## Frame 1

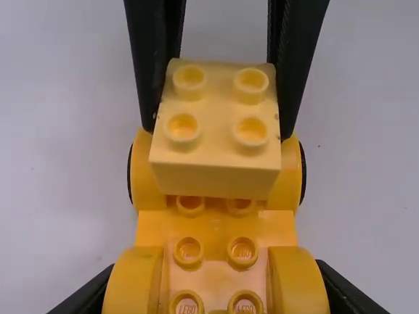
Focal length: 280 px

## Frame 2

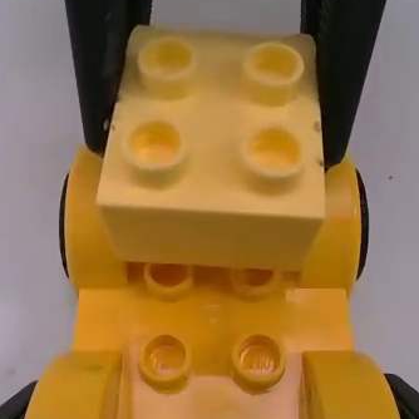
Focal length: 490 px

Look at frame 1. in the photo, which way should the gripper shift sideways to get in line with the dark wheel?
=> right
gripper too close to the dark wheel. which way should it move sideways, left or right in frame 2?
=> left
